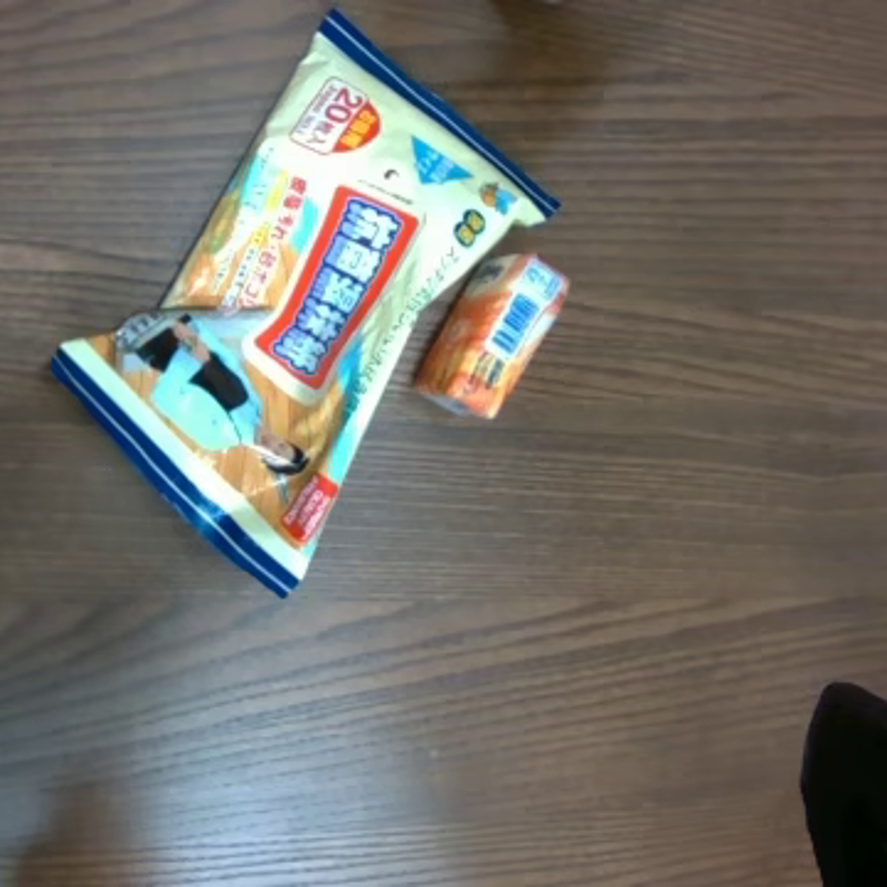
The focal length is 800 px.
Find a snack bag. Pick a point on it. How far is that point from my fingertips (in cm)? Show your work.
Where the fingertips would meet: at (361, 729), depth ≈ 9.5 cm
Snack bag: at (232, 383), depth ≈ 33.5 cm
Ahead = object depth − fingertip depth = 33.5 − 9.5 = 24.0 cm
Right of the fingertips ≈ -5.6 cm
Down from the fingertips ≈ -6.0 cm
Distance = √(ahead² + right² + down²) = √(24.0² + (-5.6)² + (-6.0)²) = 25.4 cm
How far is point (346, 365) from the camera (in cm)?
34.6
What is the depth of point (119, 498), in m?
0.369
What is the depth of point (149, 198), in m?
0.362
